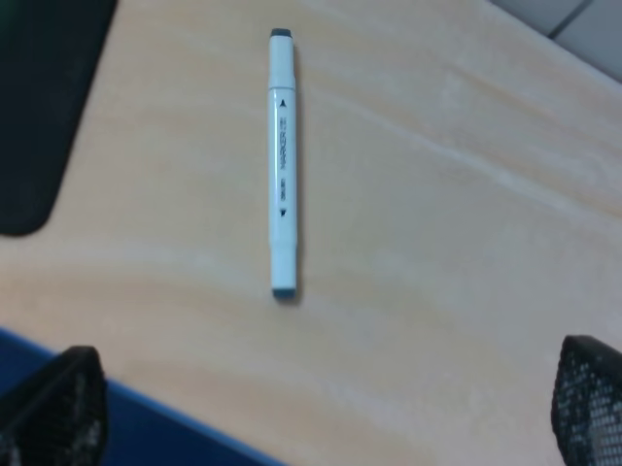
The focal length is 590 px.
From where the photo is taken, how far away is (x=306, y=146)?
0.34 metres

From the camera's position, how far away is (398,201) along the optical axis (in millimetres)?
336

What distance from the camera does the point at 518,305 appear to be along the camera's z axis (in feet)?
1.09

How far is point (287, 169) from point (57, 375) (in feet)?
0.78

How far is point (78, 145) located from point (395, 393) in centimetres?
21.5

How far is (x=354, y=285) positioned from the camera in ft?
1.06

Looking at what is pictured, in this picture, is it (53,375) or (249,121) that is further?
(249,121)

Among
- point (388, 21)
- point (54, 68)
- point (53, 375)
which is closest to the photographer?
point (53, 375)

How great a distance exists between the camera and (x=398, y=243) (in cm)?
33.1

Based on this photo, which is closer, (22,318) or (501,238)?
(22,318)

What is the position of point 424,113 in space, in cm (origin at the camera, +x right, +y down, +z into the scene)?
(6.5, -7.0, 34.7)

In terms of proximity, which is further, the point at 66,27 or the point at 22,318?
the point at 66,27

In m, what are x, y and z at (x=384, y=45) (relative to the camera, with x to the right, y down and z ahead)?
(0.042, -0.111, 0.352)

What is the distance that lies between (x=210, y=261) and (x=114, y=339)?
6.2cm

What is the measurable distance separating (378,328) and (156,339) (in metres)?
0.12

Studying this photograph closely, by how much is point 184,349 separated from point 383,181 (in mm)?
143

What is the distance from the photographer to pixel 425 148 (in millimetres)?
344

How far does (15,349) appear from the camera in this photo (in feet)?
0.93

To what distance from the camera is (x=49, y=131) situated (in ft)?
1.04

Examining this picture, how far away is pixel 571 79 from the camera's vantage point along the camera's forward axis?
363mm

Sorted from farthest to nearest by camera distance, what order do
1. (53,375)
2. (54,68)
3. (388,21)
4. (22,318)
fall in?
(388,21)
(54,68)
(22,318)
(53,375)

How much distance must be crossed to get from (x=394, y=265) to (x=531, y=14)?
18.0 centimetres

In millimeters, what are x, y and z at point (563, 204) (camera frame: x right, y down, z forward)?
(145, -17, 347)
